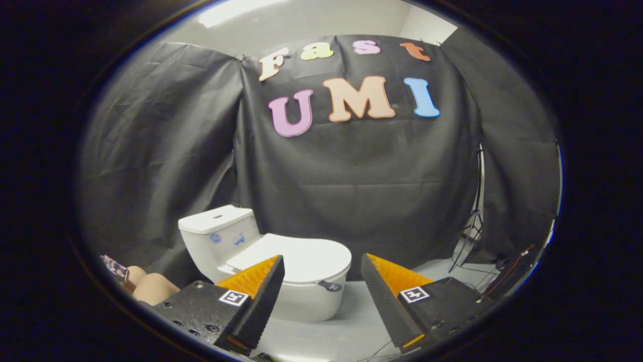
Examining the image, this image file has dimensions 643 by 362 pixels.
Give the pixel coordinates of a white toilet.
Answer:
(301, 296)

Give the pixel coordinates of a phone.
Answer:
(115, 267)

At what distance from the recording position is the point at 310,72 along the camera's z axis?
0.768m

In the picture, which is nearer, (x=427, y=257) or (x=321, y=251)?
(x=321, y=251)

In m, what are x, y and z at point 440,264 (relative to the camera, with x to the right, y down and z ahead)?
(0.742, 0.589, 0.715)

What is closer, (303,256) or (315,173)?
(303,256)

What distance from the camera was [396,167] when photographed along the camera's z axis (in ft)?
2.354

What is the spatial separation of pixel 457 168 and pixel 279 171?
0.982 meters

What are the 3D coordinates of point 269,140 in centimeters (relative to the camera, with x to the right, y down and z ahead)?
(-34.0, -30.2, 89.0)

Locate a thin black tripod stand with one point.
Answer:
(472, 227)

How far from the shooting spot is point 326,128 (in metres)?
0.797

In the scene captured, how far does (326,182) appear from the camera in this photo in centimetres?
81.2

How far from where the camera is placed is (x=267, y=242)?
632 mm

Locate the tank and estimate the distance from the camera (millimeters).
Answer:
(217, 233), 478 millimeters

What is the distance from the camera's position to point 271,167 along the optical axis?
2.941ft

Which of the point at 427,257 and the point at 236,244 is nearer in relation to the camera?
the point at 236,244

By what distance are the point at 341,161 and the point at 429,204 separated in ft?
1.687

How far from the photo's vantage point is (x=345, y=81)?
72.0 centimetres

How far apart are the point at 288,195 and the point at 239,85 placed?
1002 millimetres

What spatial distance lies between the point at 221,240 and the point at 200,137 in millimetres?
639

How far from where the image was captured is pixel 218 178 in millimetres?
764
